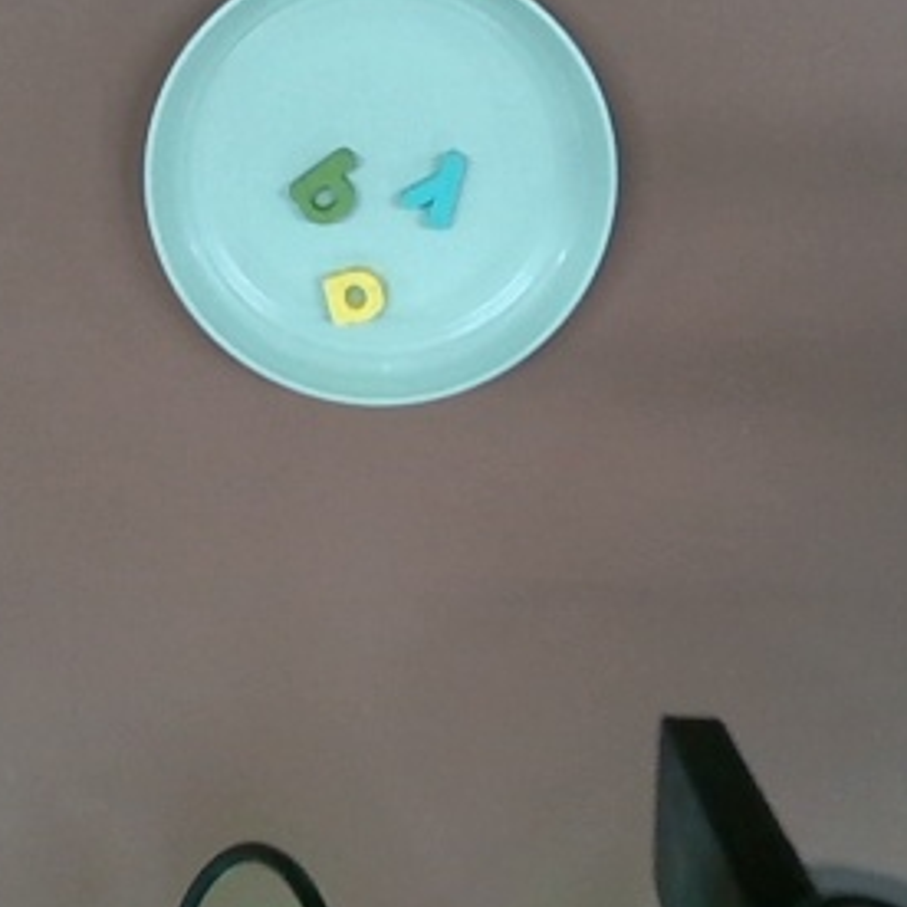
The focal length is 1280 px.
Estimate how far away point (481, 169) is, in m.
0.55
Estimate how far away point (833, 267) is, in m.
0.57
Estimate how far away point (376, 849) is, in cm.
67.5
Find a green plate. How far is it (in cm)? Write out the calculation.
Pixel: (274, 44)
Opposite edges: (142, 177), (619, 177)
Apparent size = 619 - 142 = 477 px
Physical size ≈ 20.0 cm
Depth = focal length · physical size / apparent size = 1280 · 20.0 / 477 = 53.7 cm
